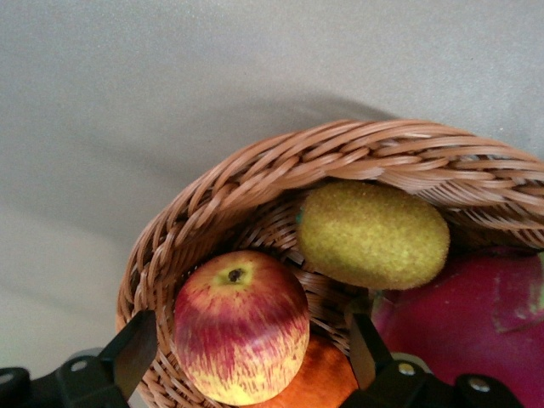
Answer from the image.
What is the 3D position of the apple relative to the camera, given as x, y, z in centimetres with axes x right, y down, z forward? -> (-1.5, 5.1, 14.2)
